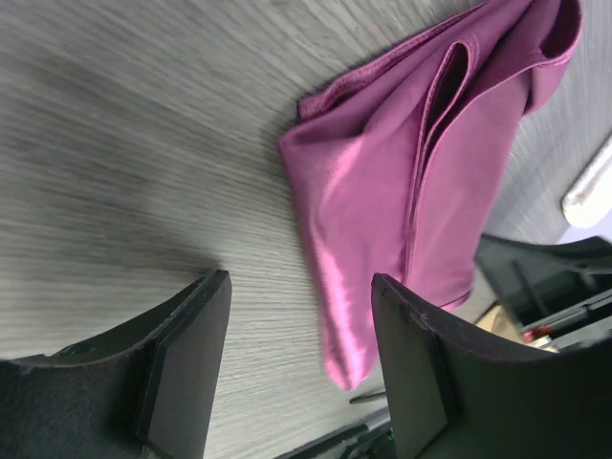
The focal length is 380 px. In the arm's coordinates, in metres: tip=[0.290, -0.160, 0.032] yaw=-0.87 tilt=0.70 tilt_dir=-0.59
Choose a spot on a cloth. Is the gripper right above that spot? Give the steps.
Cloth: pixel (396, 155)
Spot straight below the gripper: (267, 249)
Offset right in the picture ≈ 0.070 m
Offset up in the picture ≈ 0.024 m
Picture right, in the arm's axes = (cos(yaw), sin(yaw)) = (cos(-0.87), sin(-0.87)) = (0.645, -0.764)
Picture up, in the arm's axes = (-sin(yaw), cos(yaw)) = (0.764, 0.645)
Move = offset right × picture right + offset up × picture up = 0.070 × (0.645, -0.764) + 0.024 × (0.764, 0.645) = (0.063, -0.038) m
Goal = tip + move = (0.290, -0.160) + (0.063, -0.038) = (0.353, -0.198) m
Length of the move = √(0.063² + (-0.038)²) = 0.074 m
Lined up (within 0.02 m)? 0.074 ≥ 0.02, so no
